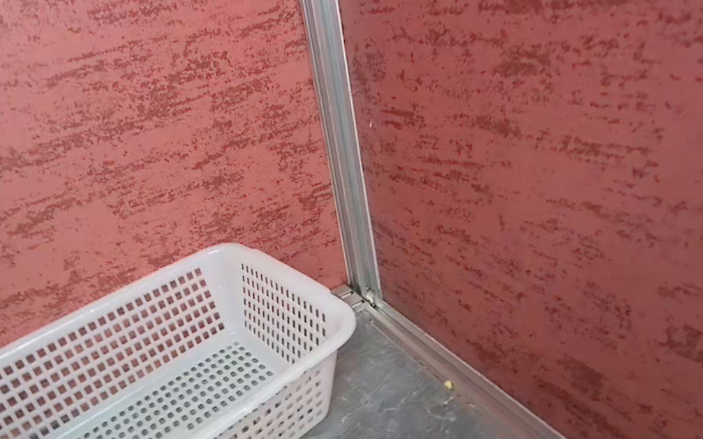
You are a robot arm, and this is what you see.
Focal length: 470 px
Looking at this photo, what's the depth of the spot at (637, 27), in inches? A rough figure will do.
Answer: 11 in
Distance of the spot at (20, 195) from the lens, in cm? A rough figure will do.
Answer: 45 cm
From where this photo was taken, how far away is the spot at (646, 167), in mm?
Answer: 306 mm
